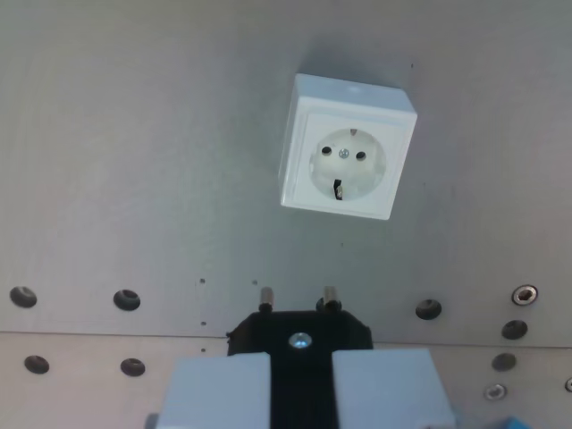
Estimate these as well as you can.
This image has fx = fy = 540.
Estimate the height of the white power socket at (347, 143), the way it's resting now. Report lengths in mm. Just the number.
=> 52
